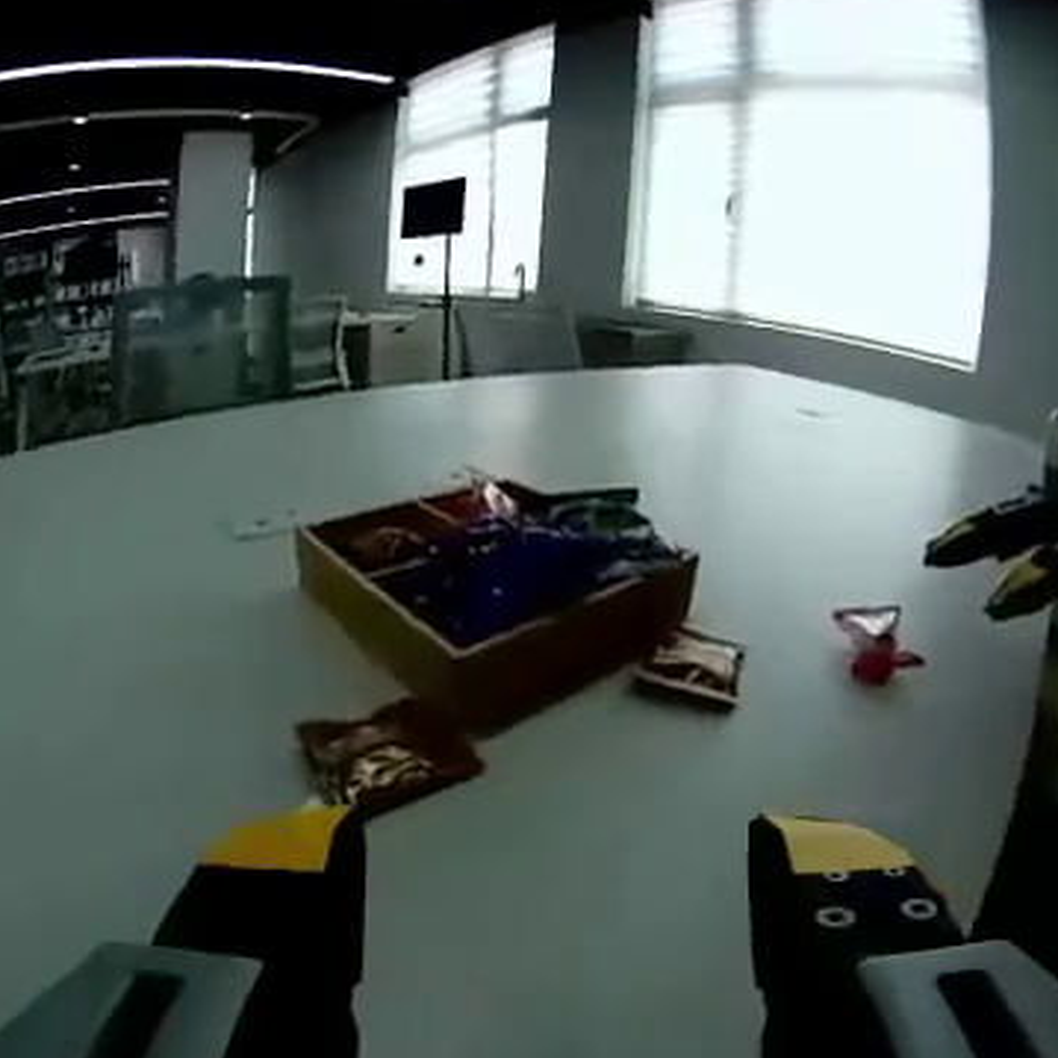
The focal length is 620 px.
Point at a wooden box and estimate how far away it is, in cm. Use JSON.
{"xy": [496, 682], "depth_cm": 30.7}
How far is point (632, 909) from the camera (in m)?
0.206
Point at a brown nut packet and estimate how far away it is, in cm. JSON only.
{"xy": [694, 667], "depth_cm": 35.0}
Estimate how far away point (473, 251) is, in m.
3.661
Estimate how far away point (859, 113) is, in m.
1.868
